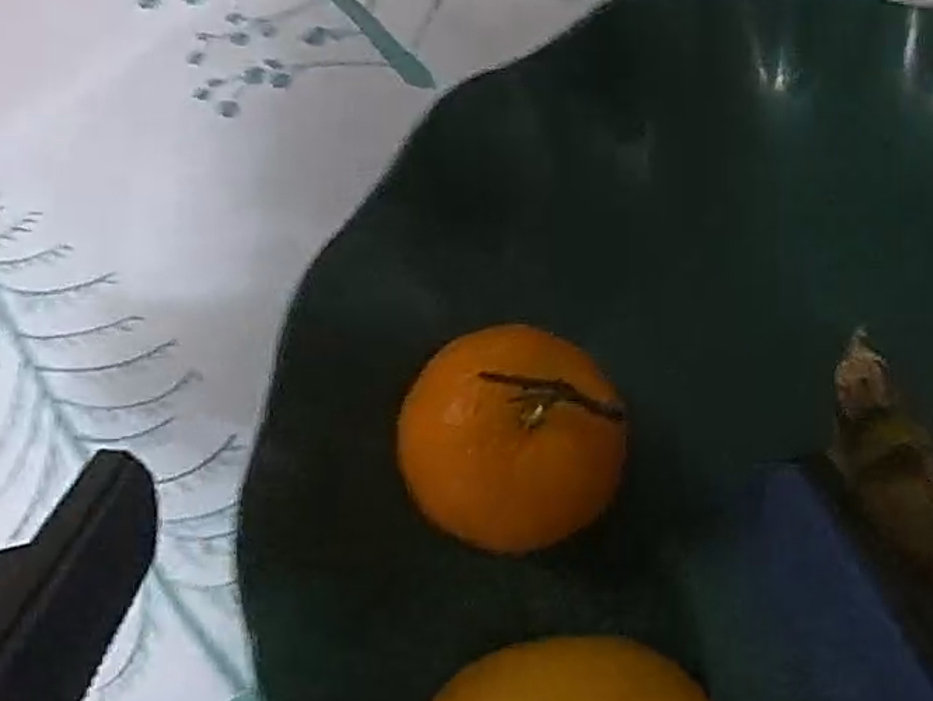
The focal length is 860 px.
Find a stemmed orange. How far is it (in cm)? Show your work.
Pixel: (513, 438)
Edges: (402, 476), (620, 403)
Span in pixels = sqrt((620 - 402)**2 + (476 - 403)**2) = 230 px
Actual span ~ 3.8 cm
Distance = focal length * actual span / span in pixels = 860 * 3.8 / 230 = 14.2 cm
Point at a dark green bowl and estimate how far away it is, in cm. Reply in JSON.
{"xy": [807, 126], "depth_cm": 18.2}
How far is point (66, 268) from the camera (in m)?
0.189
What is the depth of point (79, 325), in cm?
18.4
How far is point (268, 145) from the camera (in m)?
0.200
